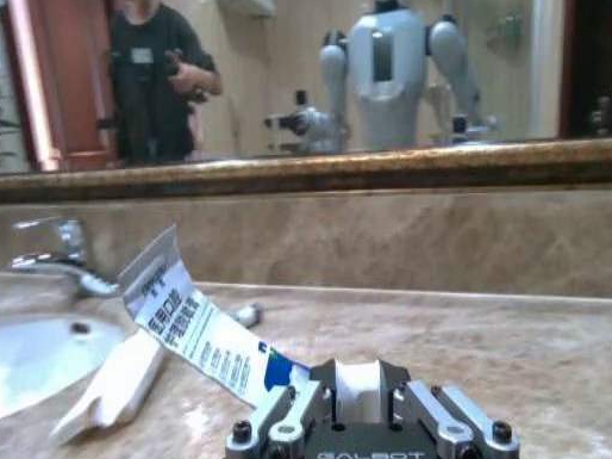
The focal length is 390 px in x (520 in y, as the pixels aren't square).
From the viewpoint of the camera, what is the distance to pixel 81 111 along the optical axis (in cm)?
246.1

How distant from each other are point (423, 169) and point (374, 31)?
2.986 feet

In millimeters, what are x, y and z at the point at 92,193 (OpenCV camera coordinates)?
(-447, -55, 859)

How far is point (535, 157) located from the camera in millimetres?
535

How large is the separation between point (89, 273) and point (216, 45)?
2062mm

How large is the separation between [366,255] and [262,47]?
2742mm

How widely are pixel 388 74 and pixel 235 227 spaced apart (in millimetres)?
849

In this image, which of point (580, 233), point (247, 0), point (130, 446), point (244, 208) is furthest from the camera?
point (247, 0)

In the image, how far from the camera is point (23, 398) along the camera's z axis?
19.43 inches

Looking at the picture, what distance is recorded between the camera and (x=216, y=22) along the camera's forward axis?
2607 mm

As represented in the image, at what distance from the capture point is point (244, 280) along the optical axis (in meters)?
0.75

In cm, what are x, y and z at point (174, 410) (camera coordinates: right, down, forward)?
(-14.0, 14.6, 42.1)

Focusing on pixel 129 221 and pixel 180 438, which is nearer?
pixel 180 438

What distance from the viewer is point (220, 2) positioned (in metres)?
2.67

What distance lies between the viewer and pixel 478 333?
1.623 feet

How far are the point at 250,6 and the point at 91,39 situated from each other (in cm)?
101.4

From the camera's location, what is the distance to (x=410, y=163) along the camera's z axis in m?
0.60

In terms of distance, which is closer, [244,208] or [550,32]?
[244,208]

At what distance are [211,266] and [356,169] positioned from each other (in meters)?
0.33

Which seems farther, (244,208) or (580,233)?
(244,208)

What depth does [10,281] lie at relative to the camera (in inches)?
37.07

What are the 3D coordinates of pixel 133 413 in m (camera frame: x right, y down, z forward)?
(-0.179, 0.144, 0.414)

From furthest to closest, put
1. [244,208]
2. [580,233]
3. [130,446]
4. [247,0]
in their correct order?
1. [247,0]
2. [244,208]
3. [580,233]
4. [130,446]
